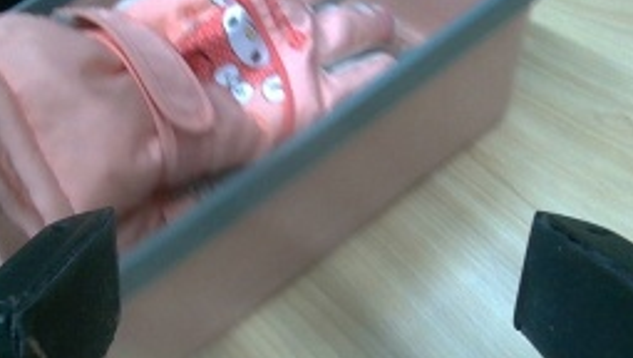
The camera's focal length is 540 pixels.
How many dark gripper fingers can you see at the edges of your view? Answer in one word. Two
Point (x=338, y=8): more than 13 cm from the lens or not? yes
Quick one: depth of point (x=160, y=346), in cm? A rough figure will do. 21
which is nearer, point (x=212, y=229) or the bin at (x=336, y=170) point (x=212, y=229)
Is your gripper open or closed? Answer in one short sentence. Your gripper is open.
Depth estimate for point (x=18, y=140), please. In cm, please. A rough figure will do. 16
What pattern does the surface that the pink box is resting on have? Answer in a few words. Light wood grain
